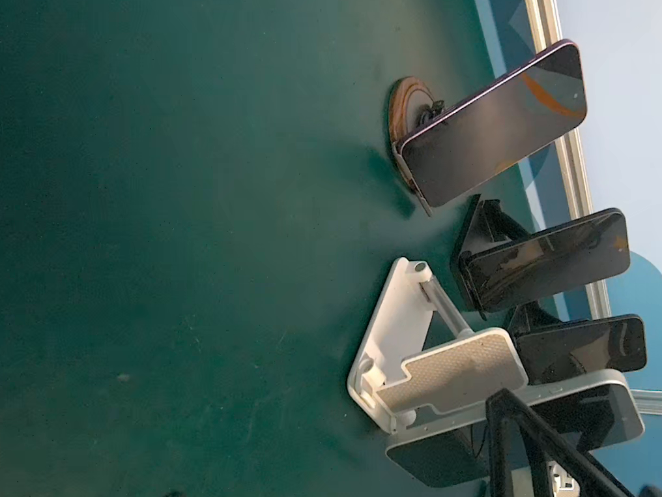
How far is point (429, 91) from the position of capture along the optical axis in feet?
1.231

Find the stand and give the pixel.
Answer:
(406, 346)

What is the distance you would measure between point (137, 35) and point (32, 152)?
61mm

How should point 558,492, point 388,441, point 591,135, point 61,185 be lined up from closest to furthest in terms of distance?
point 61,185
point 558,492
point 388,441
point 591,135

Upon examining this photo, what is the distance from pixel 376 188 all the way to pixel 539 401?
0.169 meters

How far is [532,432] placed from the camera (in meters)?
0.194

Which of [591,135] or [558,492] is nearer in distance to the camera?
[558,492]

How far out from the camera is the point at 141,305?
18.8 centimetres

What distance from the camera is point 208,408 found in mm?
206

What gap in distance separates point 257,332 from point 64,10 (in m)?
0.142

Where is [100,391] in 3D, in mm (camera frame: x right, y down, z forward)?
(-80, 47, 176)

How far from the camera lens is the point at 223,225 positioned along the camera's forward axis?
0.711 ft

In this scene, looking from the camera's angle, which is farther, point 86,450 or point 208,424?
point 208,424

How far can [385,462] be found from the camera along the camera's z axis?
0.978 ft

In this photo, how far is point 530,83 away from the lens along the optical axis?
0.282 meters

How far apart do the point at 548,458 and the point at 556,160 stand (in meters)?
0.474

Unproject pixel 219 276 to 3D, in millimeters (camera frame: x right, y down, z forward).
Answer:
(-48, 12, 214)

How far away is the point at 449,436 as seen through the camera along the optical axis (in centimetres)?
26.1
